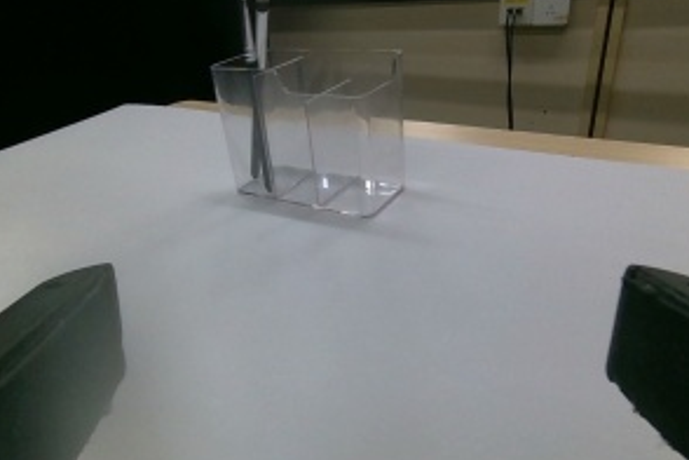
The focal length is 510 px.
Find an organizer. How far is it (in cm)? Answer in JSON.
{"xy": [310, 109], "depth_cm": 33.1}
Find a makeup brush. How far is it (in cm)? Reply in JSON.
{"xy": [247, 34], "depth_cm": 33.6}
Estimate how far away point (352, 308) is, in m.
0.272
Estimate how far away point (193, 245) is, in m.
0.352
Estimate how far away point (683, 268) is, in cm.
26.7
